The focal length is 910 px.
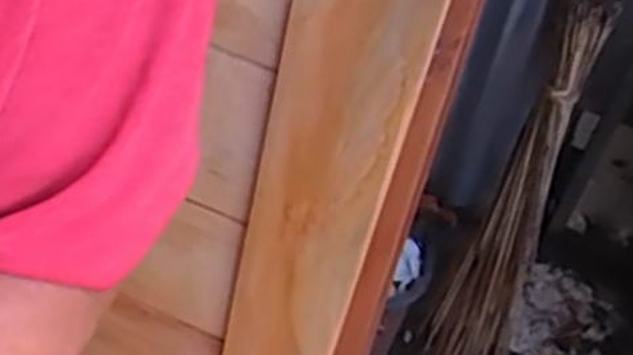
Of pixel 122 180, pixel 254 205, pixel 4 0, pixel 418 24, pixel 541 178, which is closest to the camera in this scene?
pixel 4 0

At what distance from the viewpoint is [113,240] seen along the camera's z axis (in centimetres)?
32.8

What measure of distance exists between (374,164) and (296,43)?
5.36 inches

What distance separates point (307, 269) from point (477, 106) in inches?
22.29

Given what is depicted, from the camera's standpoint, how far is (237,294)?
1.031m

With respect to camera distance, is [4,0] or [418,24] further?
[418,24]

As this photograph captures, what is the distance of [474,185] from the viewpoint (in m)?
1.542

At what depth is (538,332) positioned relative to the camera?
5.085 feet

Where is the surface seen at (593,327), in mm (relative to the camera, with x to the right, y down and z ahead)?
(466, 252, 1591)

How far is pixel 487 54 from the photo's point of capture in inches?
52.10

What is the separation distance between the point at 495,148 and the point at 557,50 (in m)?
0.271

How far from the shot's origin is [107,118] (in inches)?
11.23

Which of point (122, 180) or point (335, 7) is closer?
point (122, 180)

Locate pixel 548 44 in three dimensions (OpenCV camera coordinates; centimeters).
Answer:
(31.2, -18.0, 125.5)

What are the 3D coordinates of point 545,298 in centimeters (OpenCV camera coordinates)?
(38.5, 20.3, 158.3)

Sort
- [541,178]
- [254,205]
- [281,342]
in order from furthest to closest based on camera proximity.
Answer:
[541,178] → [281,342] → [254,205]

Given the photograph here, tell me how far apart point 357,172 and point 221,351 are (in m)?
0.373

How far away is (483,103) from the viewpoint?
1.412m

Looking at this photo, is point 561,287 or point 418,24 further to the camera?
point 561,287

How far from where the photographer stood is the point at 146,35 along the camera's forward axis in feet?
0.898

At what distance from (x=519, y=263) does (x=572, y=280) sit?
316 millimetres

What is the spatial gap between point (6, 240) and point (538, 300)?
1378mm

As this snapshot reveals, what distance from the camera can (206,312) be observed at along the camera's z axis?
1.085 metres
